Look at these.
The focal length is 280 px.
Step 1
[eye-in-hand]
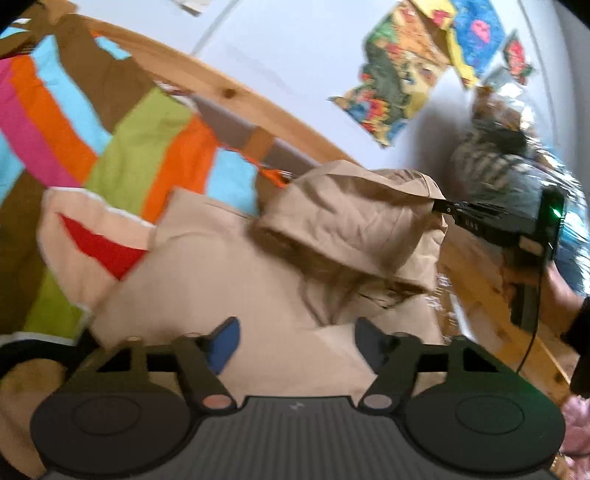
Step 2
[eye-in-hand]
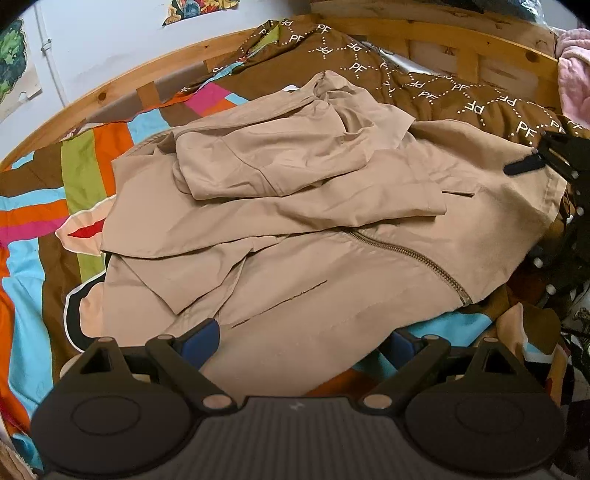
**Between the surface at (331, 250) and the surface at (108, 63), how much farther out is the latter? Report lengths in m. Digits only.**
0.164

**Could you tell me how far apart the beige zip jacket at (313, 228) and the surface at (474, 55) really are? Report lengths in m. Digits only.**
0.566

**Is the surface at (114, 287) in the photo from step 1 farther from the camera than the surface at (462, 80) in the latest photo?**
no

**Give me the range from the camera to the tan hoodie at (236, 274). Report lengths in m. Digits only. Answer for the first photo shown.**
0.314

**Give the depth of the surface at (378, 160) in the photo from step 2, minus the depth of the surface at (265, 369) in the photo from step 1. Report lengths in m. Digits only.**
0.112

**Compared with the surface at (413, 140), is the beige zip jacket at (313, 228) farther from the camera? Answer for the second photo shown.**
no

